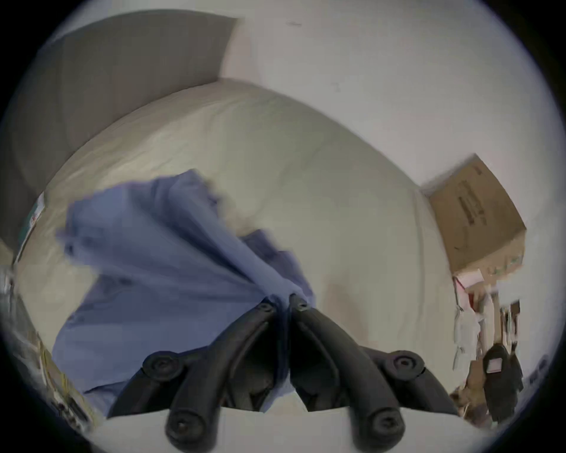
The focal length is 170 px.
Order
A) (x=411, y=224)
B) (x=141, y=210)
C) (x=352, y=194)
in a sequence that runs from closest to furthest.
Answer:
(x=141, y=210)
(x=352, y=194)
(x=411, y=224)

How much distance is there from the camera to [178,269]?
18.7cm

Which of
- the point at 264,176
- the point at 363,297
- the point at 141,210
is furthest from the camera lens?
the point at 264,176

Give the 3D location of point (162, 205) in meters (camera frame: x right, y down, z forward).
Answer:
(-0.176, -0.030, 0.204)

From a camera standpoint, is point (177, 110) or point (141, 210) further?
point (177, 110)

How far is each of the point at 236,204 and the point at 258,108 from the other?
438 millimetres

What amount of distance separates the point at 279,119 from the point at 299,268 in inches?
19.54

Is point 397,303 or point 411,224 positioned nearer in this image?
point 397,303

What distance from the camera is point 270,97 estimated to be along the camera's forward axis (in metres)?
0.61

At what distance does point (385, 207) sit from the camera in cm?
46.6

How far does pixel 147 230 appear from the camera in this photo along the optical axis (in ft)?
0.61

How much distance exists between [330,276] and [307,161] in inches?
11.46

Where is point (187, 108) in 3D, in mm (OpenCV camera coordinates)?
(-286, -353, 372)

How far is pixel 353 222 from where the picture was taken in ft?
1.19

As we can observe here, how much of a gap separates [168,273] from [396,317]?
433mm

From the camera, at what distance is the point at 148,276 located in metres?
0.17

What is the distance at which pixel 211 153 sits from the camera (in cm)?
30.9

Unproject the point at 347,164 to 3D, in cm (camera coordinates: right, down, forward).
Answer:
(21.0, -20.1, 50.0)

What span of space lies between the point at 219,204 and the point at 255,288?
0.14 meters

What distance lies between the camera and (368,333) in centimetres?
24.0

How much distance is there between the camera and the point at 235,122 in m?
0.40

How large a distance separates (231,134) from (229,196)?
199 mm

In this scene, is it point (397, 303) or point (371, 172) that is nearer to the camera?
point (397, 303)
